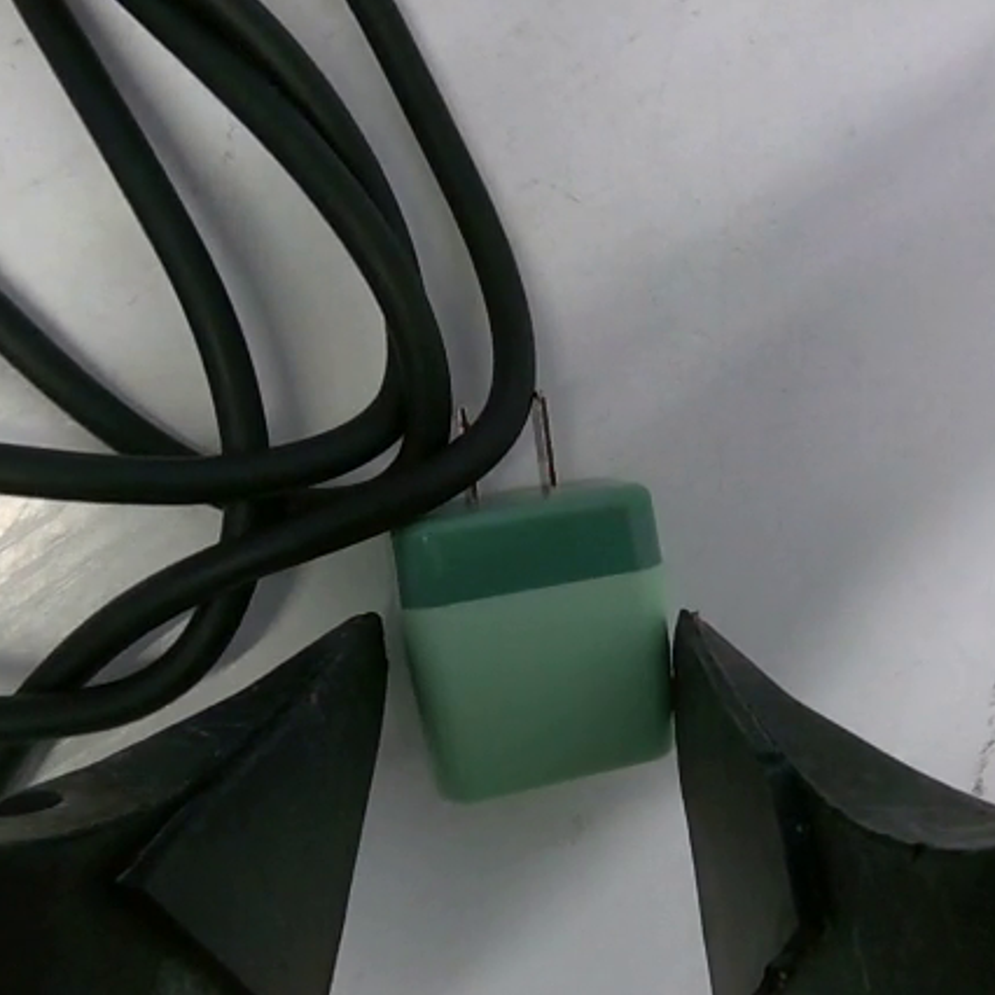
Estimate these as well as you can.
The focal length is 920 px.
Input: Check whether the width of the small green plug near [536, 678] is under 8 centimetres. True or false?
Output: True.
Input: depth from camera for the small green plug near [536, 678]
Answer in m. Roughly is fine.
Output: 0.14 metres.
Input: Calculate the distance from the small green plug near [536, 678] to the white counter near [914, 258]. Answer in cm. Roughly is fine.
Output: 11 centimetres.
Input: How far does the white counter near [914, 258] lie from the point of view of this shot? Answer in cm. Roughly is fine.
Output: 18 centimetres.
